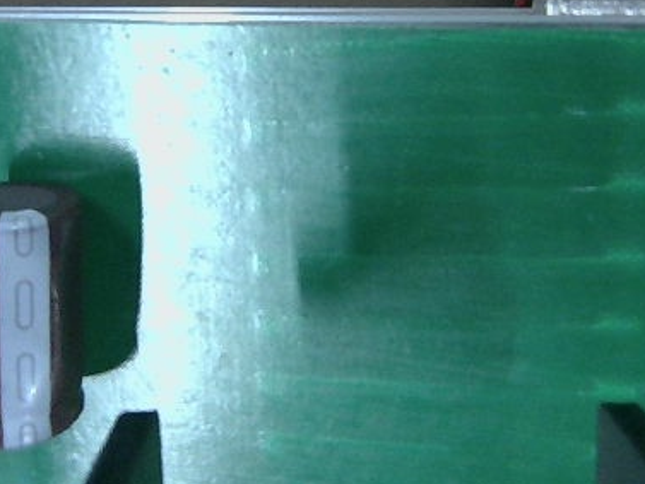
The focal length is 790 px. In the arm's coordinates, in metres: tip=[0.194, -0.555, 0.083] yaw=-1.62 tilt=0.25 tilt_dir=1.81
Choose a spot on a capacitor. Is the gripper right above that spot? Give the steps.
Capacitor: pixel (9, 291)
Spot straight below the gripper: (389, 385)
Offset right in the image ≈ -0.079 m
Offset up in the image ≈ 0.025 m
Image right, in the arm's axes = (cos(yaw), sin(yaw)) = (cos(-1.62), sin(-1.62)) = (-0.049, -0.999)
Image up, in the arm's axes = (-sin(yaw), cos(yaw)) = (0.999, -0.049)
Move = offset right × image right + offset up × image up = -0.079 × (-0.049, -0.999) + 0.025 × (0.999, -0.049) = (0.029, 0.078) m
Target = tip + move = (0.194, -0.555) + (0.029, 0.078) = (0.223, -0.477) m
Distance to move = √(0.029² + 0.078²) = 0.083 m
Lined up (within 0.02 m)? 0.083 ≥ 0.02, so no
